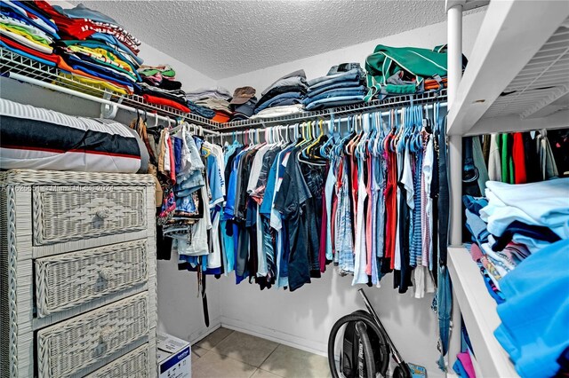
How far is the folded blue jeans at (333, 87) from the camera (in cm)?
156.5
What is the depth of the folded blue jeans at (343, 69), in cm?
165.6
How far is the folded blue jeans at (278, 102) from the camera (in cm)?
181.4
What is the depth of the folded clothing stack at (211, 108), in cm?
197.0
